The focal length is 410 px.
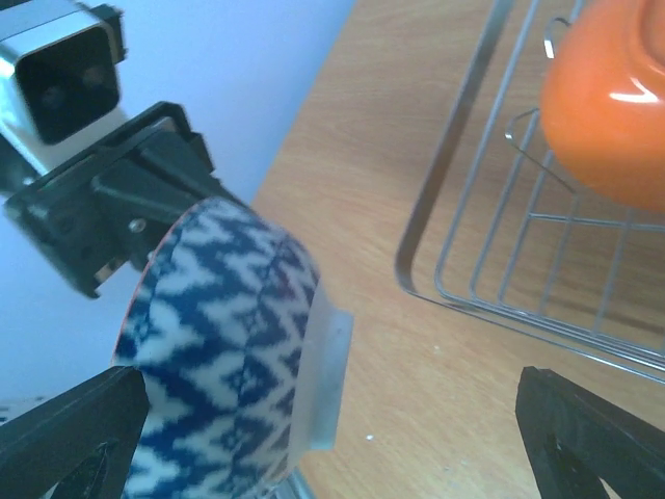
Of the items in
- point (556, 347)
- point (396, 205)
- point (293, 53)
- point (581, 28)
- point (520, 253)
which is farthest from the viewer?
point (293, 53)

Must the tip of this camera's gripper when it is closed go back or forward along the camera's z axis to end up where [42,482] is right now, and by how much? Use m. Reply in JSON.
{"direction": "back", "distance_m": 0.032}

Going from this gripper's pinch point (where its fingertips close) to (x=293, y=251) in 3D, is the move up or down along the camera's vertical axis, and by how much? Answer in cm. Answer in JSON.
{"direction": "up", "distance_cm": 3.2}

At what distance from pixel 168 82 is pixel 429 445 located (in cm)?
59.2

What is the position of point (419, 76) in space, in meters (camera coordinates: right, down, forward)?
(0.100, -0.190, 0.455)

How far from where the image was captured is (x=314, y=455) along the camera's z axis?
1.192 ft

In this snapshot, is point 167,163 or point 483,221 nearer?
point 167,163

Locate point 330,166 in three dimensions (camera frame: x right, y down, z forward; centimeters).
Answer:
(0.2, -10.2, 52.3)

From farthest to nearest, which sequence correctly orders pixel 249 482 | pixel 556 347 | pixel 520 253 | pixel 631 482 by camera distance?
pixel 520 253
pixel 556 347
pixel 249 482
pixel 631 482

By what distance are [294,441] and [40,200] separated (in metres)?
0.145

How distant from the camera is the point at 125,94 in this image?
1.919 ft

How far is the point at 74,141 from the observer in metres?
0.188

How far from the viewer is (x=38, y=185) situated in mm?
178

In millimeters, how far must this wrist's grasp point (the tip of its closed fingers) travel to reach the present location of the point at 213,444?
34

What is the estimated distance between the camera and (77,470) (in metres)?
0.079

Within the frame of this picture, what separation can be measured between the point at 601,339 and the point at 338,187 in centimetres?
32.5

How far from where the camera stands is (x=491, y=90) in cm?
36.5

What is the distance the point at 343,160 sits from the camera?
50.7cm

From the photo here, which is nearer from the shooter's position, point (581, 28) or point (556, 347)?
point (581, 28)

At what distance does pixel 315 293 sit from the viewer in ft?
0.444

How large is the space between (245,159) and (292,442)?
2.065 ft

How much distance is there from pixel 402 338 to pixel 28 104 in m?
0.287

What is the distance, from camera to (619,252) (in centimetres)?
23.8

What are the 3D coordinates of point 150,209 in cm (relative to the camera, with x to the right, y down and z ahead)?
(-7.8, -1.6, 17.7)

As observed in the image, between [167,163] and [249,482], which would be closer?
[249,482]

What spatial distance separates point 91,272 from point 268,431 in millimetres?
140

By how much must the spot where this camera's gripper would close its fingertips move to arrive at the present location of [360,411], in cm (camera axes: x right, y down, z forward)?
(2.5, 10.5, 24.8)
